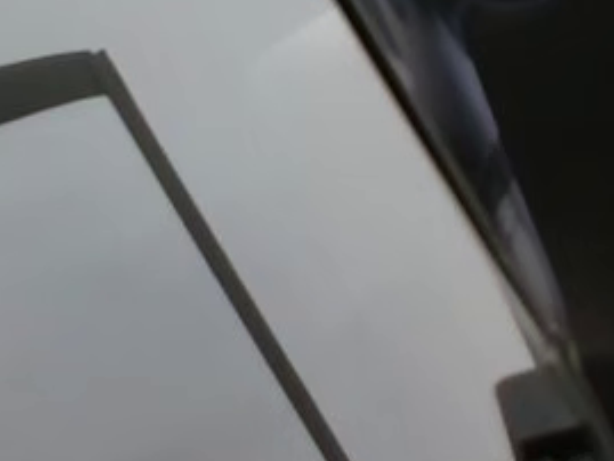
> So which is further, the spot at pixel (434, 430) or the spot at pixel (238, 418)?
the spot at pixel (434, 430)
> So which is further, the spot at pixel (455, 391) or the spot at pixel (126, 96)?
the spot at pixel (455, 391)
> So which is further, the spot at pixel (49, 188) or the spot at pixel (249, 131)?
the spot at pixel (249, 131)
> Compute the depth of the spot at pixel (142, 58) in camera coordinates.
0.447 m
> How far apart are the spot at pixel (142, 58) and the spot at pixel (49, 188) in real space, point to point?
0.103 m
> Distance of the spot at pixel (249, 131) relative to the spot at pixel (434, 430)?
0.138 m
